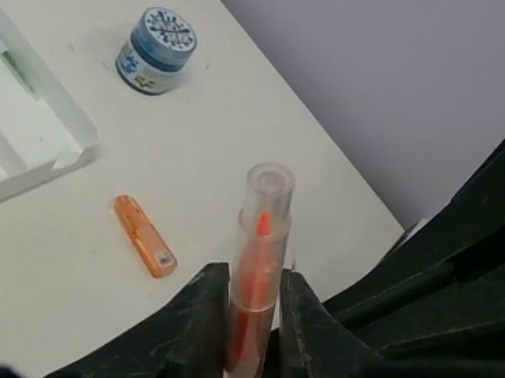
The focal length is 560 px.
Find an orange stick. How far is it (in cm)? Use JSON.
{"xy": [143, 236], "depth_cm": 50.4}
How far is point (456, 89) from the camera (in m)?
0.72
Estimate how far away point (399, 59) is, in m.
0.74
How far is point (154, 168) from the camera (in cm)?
56.7
